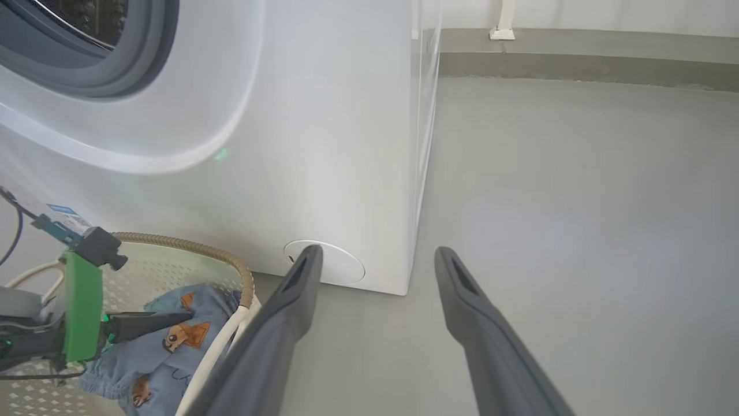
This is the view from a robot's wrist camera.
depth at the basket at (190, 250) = 32.0 centimeters
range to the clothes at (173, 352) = 29.3 centimeters
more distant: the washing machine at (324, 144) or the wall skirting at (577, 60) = the wall skirting
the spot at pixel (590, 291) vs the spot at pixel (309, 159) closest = the spot at pixel (309, 159)
